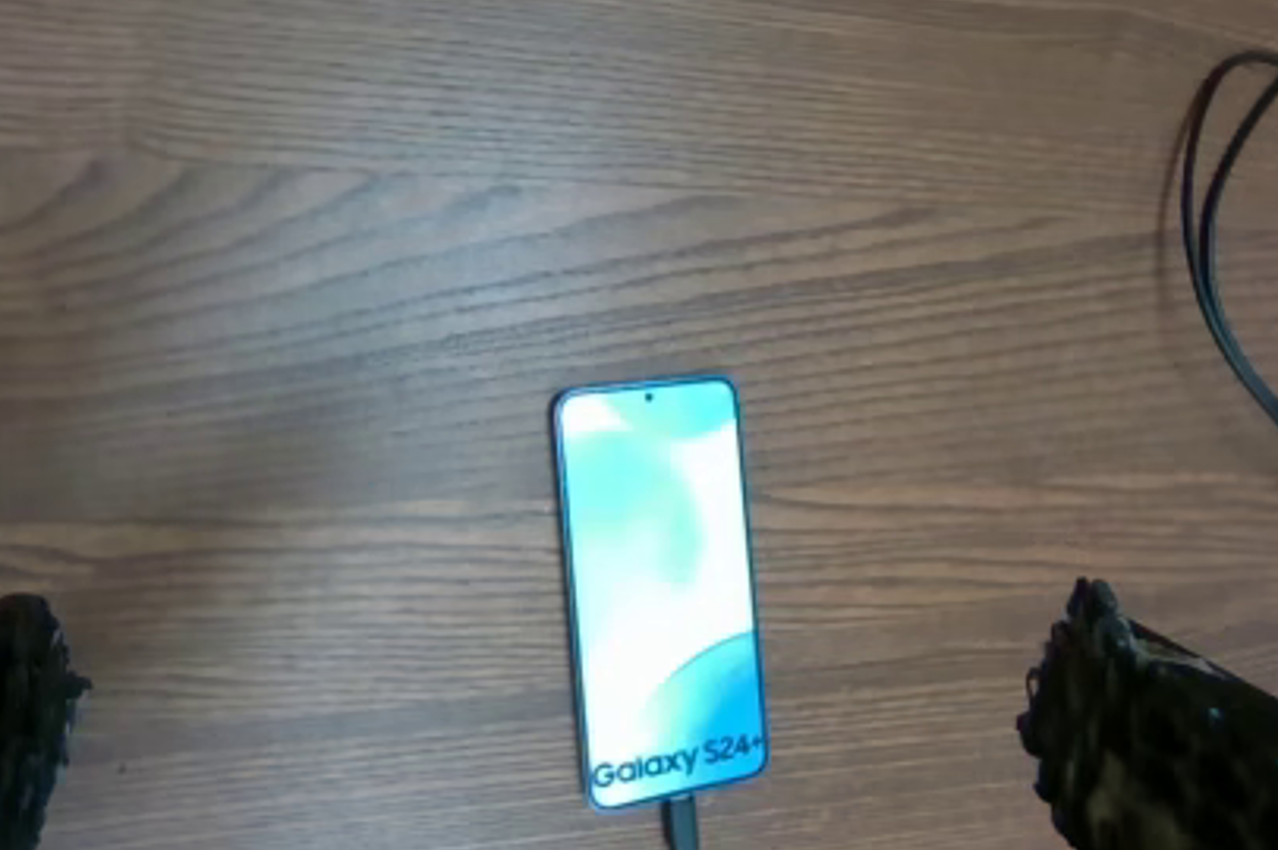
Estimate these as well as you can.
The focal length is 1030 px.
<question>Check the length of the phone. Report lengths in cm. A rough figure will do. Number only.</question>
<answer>16</answer>
